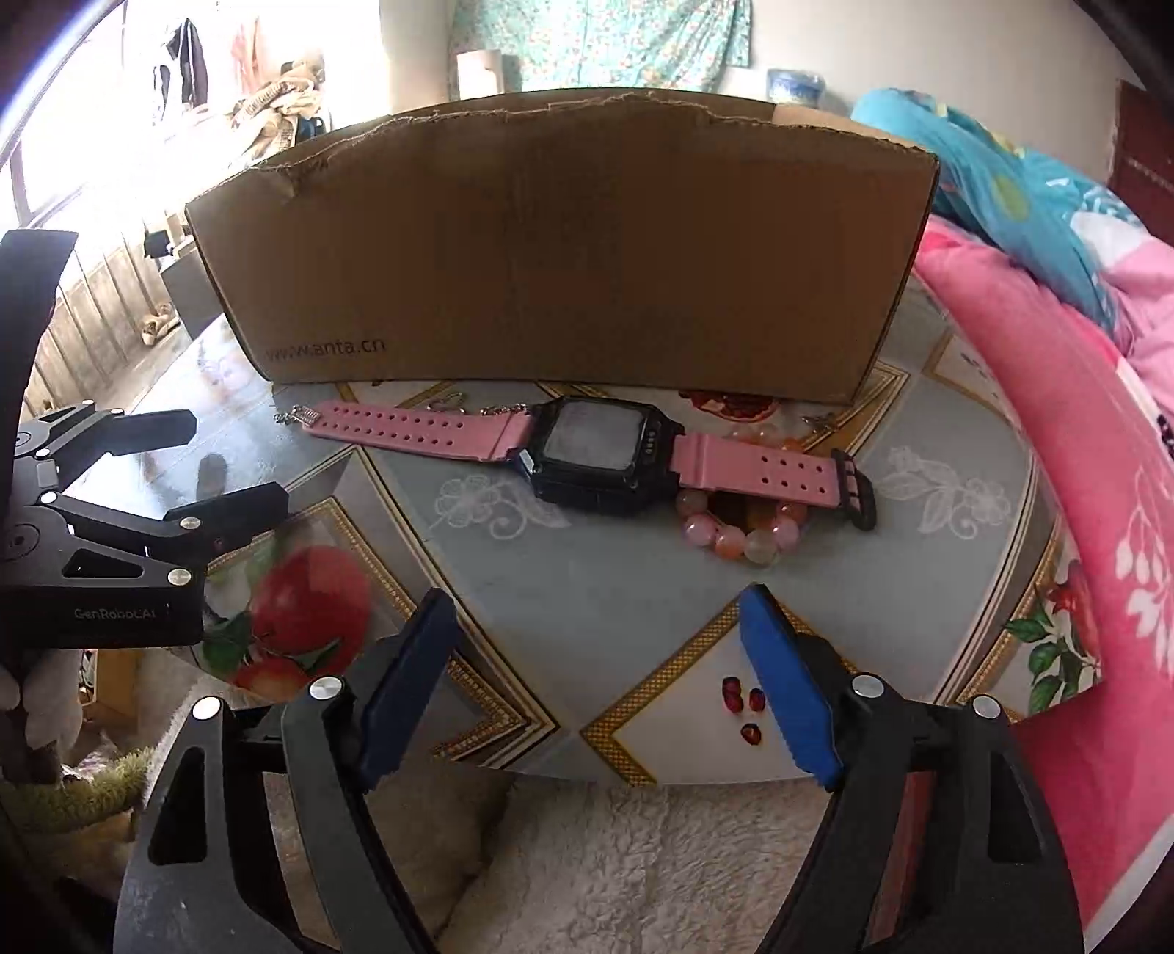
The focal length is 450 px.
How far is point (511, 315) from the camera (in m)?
0.139
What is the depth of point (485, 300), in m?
0.134
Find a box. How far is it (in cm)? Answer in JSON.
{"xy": [654, 236], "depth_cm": 11.5}
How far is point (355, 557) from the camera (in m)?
0.128
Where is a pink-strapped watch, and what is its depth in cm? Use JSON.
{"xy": [601, 455], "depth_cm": 12.7}
